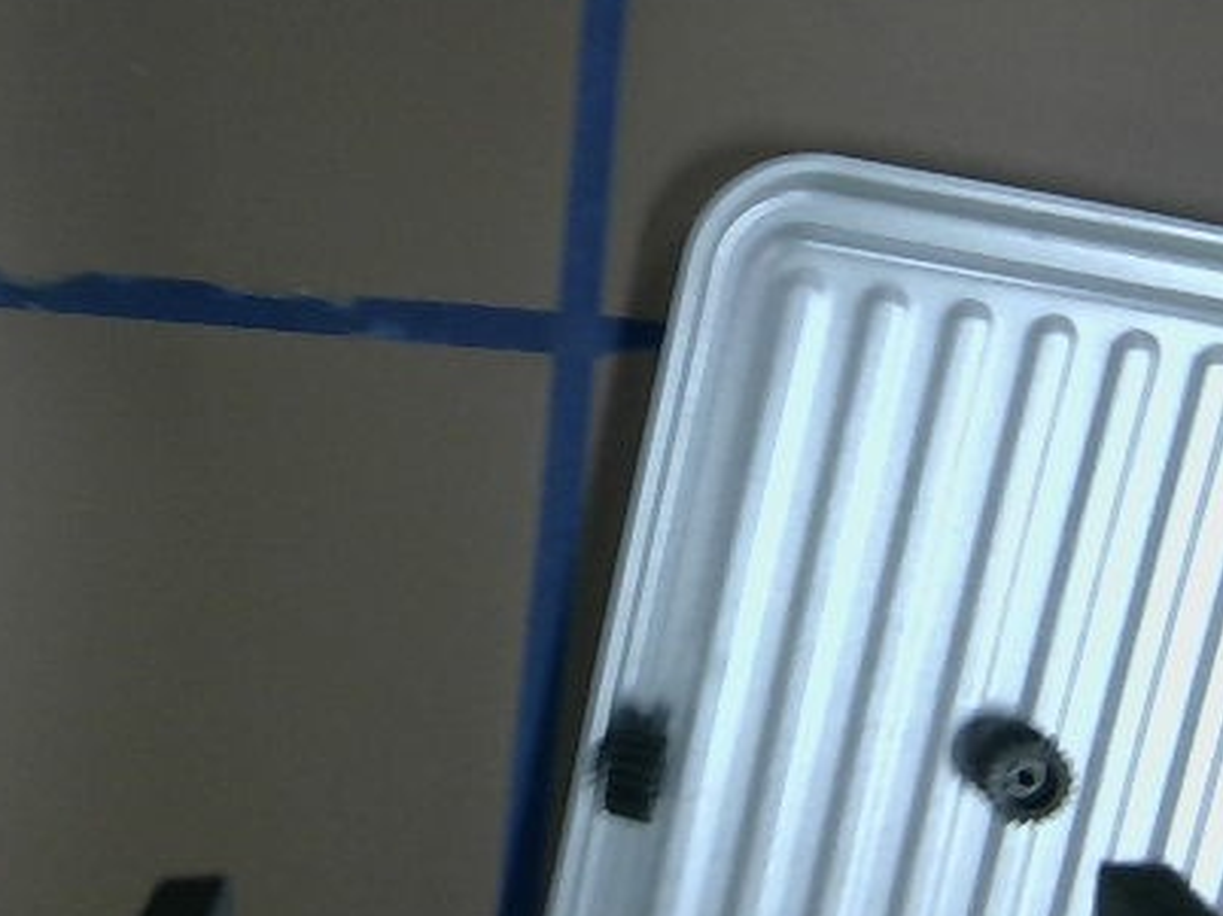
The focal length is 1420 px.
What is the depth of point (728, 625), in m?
0.34
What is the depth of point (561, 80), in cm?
32.0
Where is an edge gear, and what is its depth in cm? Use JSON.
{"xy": [634, 762], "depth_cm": 32.0}
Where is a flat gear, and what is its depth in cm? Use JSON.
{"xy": [1008, 768], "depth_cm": 33.2}
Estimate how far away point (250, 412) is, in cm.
32.8
